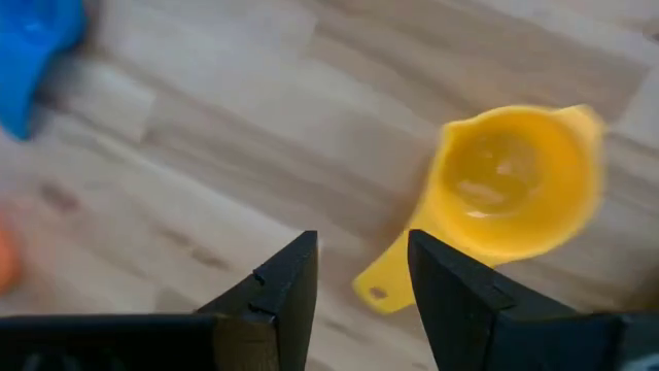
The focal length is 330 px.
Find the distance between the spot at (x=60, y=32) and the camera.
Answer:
~20.5 cm
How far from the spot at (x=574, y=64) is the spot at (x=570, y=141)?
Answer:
~5.7 cm
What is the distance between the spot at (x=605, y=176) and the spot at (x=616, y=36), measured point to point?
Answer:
~7.2 cm
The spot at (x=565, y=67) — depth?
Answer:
~17.3 cm
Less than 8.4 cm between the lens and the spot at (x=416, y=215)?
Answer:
no
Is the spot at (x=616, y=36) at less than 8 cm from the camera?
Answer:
no
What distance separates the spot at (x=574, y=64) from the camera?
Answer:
~17.2 cm
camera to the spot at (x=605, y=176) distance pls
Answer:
~18.1 cm
